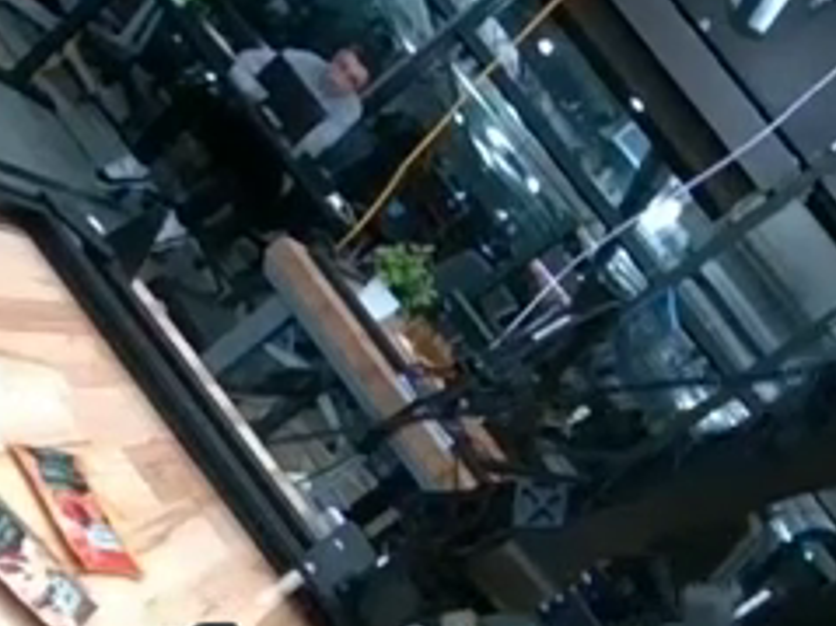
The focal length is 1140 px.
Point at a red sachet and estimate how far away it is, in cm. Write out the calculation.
Location: (82, 519)
Endpoints: (38, 449), (112, 572)
Size in pixels = sqrt((112 - 38)^2 + (572 - 449)^2) = 144 px
Actual size ≈ 7.3 cm
Distance = focal length * actual size / size in pixels = 1140 * 7.3 / 144 = 57.8 cm
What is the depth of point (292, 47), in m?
3.59
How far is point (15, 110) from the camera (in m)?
3.61
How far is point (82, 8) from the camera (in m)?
3.73
